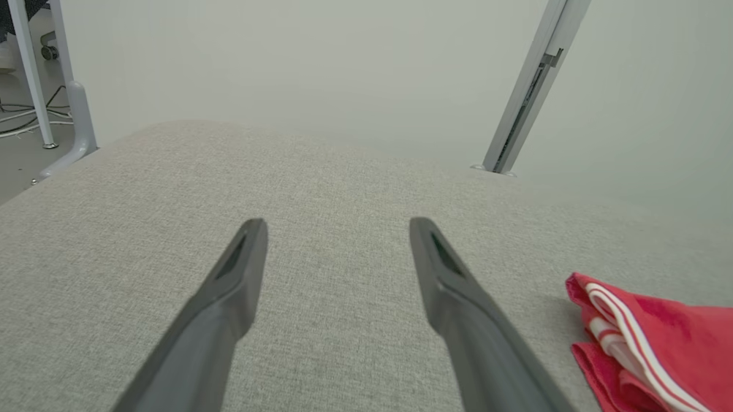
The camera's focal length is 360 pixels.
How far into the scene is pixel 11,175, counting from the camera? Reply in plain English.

Pixel 11,175 lies at roughly 87.8cm from the camera.

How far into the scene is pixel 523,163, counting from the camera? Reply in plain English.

Pixel 523,163 lies at roughly 81.6cm from the camera.

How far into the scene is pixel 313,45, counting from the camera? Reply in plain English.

Pixel 313,45 lies at roughly 71.7cm from the camera.

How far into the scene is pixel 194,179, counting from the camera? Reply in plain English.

Pixel 194,179 lies at roughly 32.2cm from the camera.

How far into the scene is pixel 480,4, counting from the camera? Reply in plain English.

Pixel 480,4 lies at roughly 65.9cm from the camera.

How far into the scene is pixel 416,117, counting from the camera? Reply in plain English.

Pixel 416,117 lies at roughly 77.7cm from the camera.

